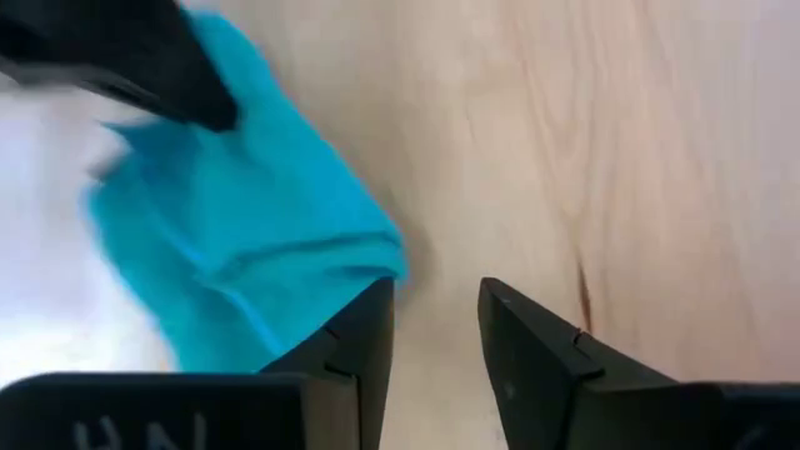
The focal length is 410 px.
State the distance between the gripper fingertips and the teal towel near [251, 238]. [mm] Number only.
103

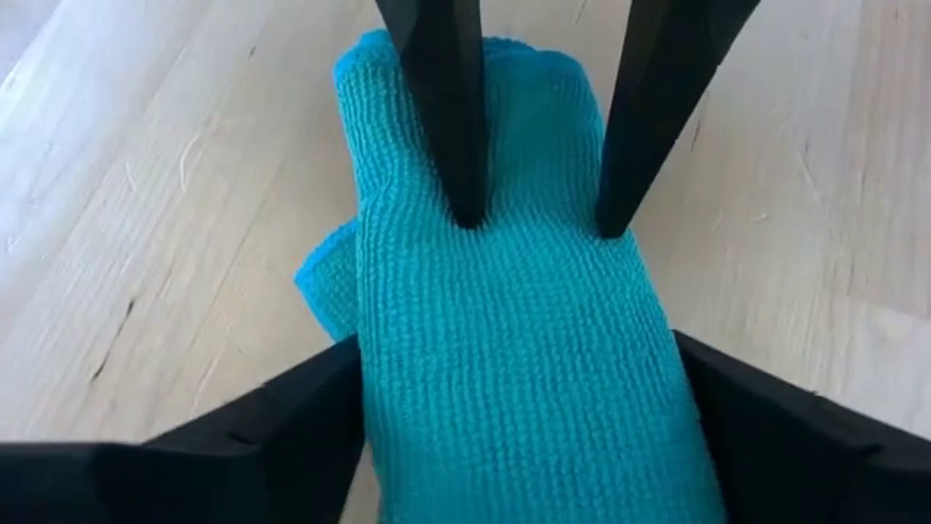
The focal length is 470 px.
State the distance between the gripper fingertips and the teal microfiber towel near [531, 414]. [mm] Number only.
32

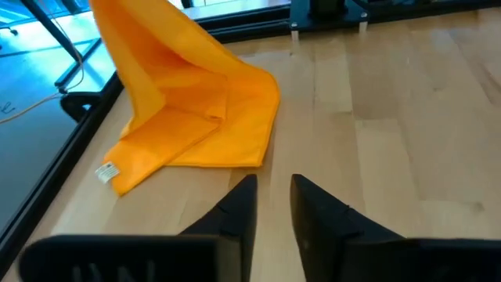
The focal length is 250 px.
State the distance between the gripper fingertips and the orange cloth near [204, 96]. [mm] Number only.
279

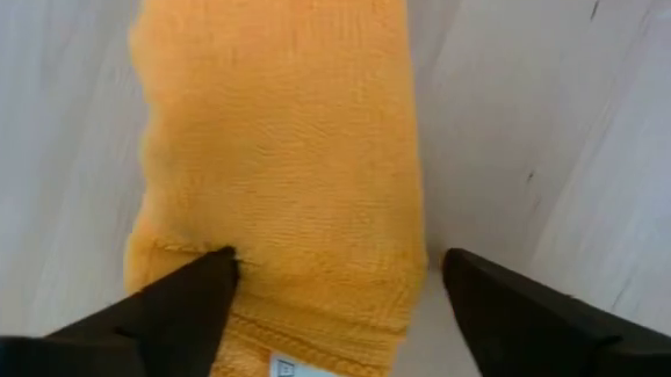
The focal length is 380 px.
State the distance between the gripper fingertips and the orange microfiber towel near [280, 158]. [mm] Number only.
36

